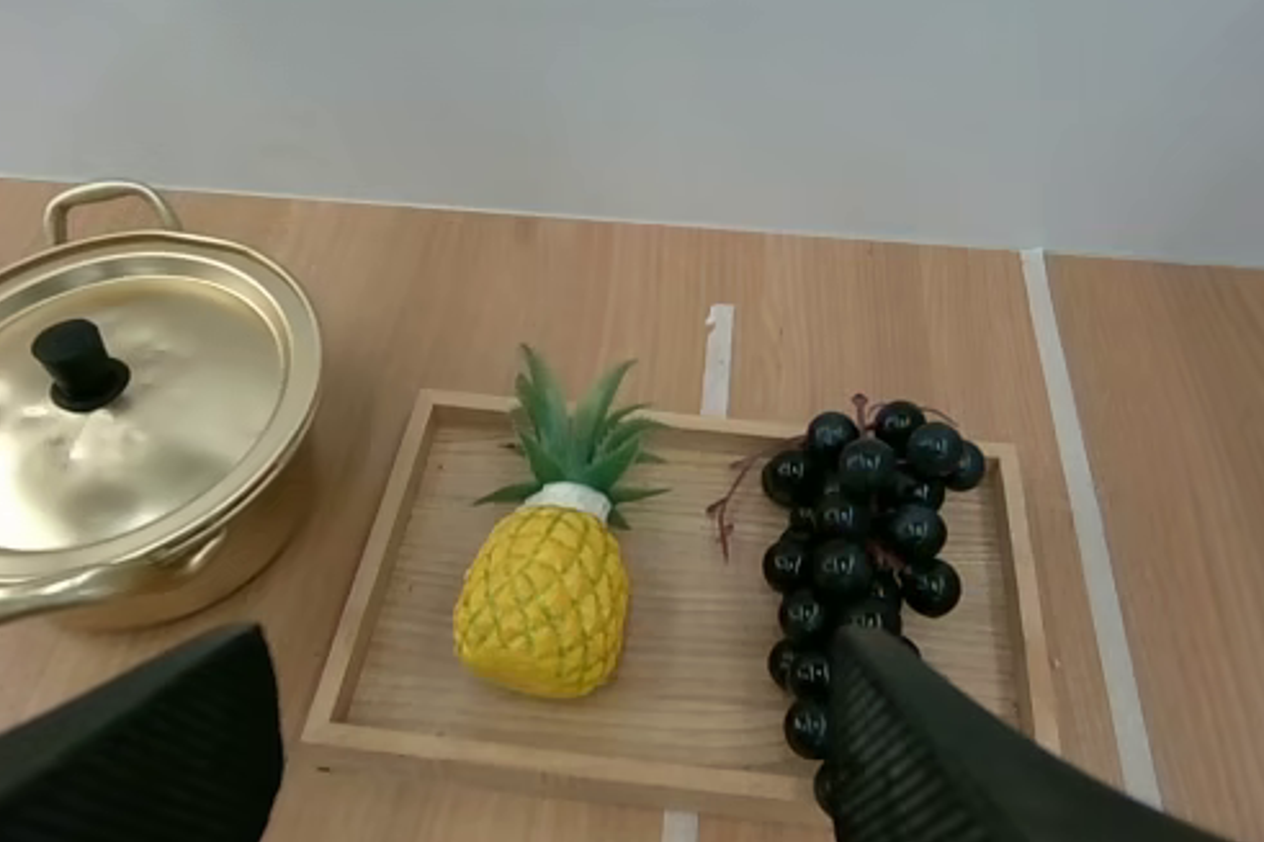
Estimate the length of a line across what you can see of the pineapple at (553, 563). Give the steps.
Actual size ≈ 12.7 cm
Endpoints: (522, 692), (600, 377)
Size in the image = √((600 - 522)² + (692 - 377)²) = 325 px
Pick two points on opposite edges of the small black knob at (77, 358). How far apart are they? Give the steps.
Actual size ≈ 3.3 cm
Endpoints: (59, 322), (101, 405)
Size in the image = √((101 - 59)² + (405 - 322)²) = 93 px
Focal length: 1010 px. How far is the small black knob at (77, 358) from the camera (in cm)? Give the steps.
Distance from the camera = focal length · actual size / size in the image = 1010 · 3.3 / 93 = 35.8 cm
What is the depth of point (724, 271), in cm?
52.8
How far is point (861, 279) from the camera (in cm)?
52.6
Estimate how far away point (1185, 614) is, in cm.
40.4
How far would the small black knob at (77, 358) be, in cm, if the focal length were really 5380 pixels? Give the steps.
Distance from the camera = focal length · actual size / size in the image = 5380 · 3.3 / 93 = 190.9 cm
